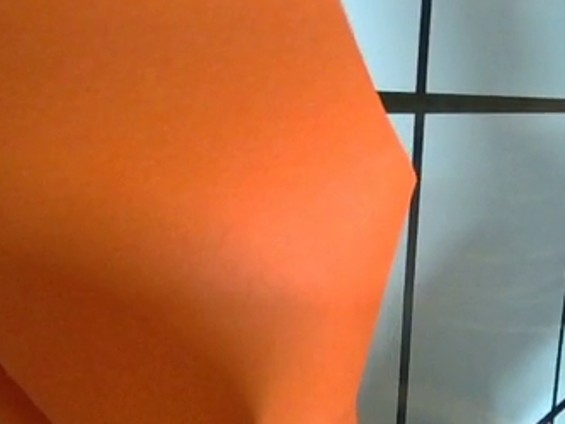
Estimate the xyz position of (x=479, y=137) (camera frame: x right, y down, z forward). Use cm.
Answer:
(4.5, -1.7, 15.7)

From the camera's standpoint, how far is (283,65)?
8.9cm

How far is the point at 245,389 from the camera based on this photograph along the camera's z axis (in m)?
0.086

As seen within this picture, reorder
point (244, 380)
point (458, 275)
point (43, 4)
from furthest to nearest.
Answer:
1. point (458, 275)
2. point (244, 380)
3. point (43, 4)

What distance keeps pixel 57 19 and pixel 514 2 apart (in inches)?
5.00

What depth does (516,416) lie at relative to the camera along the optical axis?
200mm

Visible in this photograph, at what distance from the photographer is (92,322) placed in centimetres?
7.1

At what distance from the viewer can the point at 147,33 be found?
72 millimetres

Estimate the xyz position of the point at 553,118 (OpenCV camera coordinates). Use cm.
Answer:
(7.5, -2.6, 19.1)

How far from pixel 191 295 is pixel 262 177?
18 millimetres

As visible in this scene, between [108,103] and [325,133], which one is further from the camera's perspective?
[325,133]

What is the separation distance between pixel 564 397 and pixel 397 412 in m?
0.117

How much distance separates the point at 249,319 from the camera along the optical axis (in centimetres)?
8.5

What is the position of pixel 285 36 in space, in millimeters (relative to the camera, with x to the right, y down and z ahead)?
(0, -23, 90)

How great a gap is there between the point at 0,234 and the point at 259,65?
0.039 meters

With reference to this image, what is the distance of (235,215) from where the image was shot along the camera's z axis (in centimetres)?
8.2

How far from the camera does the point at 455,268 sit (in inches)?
6.16

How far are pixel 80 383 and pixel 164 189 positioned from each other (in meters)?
0.023

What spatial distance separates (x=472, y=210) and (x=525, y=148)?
31 millimetres

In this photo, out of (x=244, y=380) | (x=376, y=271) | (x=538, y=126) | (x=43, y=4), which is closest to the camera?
(x=43, y=4)

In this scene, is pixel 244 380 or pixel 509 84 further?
pixel 509 84

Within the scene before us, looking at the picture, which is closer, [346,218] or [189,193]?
[189,193]

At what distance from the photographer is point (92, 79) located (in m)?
0.068
